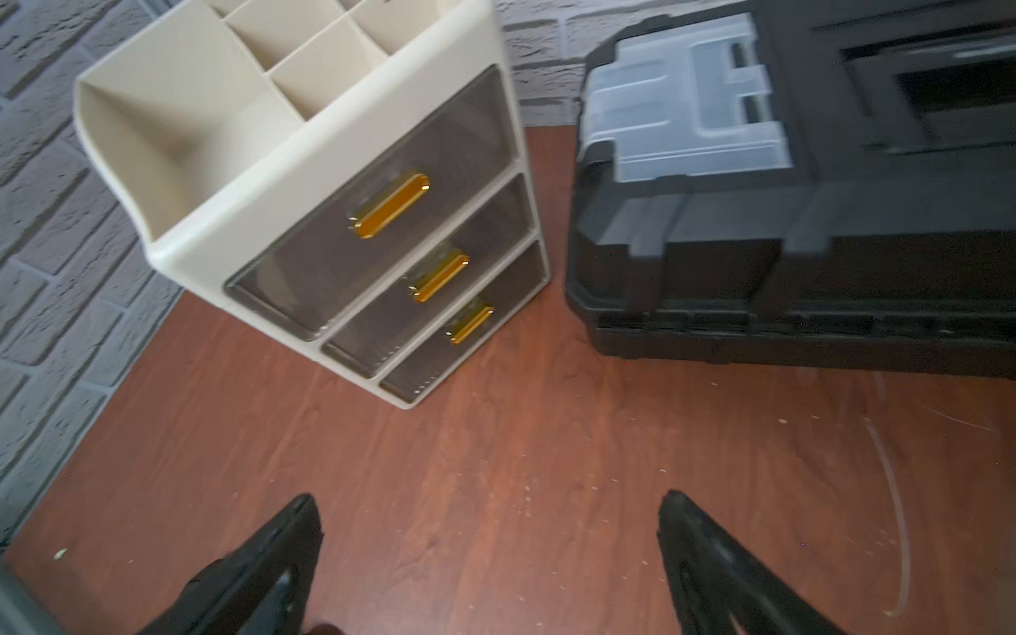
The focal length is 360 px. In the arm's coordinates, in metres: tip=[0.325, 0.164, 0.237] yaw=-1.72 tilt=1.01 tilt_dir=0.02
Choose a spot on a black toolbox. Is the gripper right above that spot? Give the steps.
Black toolbox: at (797, 220)
Going straight down, the gripper lands at: (566, 530)
Gap right in the image ≈ 0.131 m
Gap up in the image ≈ 0.116 m
Image right, in the arm's axes = (cos(yaw), sin(yaw)) = (cos(-1.72), sin(-1.72)) = (-0.149, -0.989)
Image up, in the arm's axes = (-sin(yaw), cos(yaw)) = (0.989, -0.149)
Move = gap right · image right + gap up · image up = 0.131 · (-0.149, -0.989) + 0.116 · (0.989, -0.149) = (0.095, -0.147) m
Goal = tip + move = (0.325, 0.164) + (0.095, -0.147) = (0.420, 0.017) m
Length of the move = √(0.095² + (-0.147)²) = 0.175 m
Lined up (within 0.02 m)? 0.175 ≥ 0.02, so no
